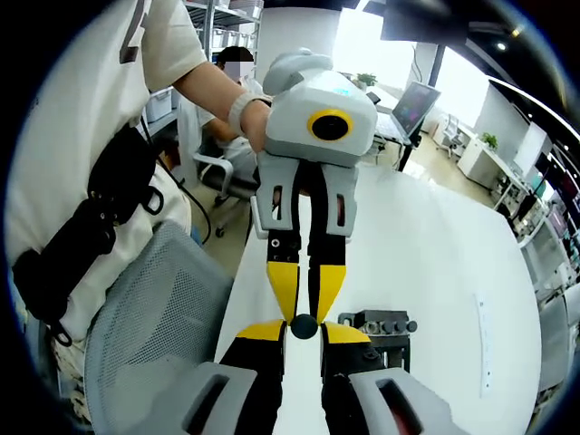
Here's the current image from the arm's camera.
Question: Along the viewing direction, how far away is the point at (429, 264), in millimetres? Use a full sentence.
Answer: In camera coordinates, the point at (429, 264) has a depth of 373 millimetres.

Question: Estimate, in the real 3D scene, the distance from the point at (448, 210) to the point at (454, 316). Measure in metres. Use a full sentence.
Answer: The point at (454, 316) lies at a distance from the point at (448, 210) of about 0.387 metres.

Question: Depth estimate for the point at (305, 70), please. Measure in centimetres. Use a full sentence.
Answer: Measured from the camera, the point at (305, 70) is 9.5 centimetres away.

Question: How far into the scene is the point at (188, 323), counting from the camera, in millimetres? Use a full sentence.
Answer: The camera sees the point at (188, 323) at a depth of 237 millimetres.

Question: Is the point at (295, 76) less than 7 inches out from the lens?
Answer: Yes.

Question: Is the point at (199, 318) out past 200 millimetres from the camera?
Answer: Yes.

